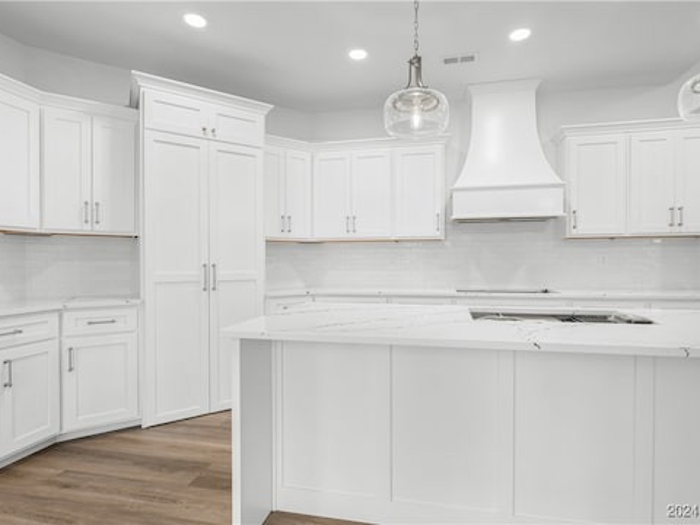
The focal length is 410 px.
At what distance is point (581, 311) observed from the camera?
237cm

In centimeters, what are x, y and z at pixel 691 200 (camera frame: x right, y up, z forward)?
(297, 54, 340)

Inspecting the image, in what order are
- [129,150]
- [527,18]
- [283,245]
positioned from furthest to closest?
1. [283,245]
2. [129,150]
3. [527,18]

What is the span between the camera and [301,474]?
6.43ft

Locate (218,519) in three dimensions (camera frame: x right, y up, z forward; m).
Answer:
(-0.61, -1.20, 1.96)

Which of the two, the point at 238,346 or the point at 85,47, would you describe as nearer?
the point at 238,346

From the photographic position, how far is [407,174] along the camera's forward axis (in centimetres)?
411

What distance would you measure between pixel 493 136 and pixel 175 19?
275 cm

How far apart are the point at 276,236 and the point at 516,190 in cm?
234

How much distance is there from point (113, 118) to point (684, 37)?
4.36 metres

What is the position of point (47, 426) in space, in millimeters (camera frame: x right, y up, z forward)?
(-1933, -1053, 2772)

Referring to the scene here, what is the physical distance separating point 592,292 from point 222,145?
140 inches

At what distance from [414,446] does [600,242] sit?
3.19 m

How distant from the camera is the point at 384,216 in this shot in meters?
4.18

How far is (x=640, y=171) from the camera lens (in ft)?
11.5

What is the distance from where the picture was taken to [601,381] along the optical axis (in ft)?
5.16

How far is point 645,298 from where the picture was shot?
132 inches

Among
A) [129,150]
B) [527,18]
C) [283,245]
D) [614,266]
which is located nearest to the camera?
[527,18]

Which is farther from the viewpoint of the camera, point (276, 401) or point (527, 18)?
point (527, 18)

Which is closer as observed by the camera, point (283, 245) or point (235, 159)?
point (235, 159)

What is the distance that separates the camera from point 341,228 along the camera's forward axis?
429cm

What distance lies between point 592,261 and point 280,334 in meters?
3.50

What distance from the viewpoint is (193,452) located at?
8.76 ft
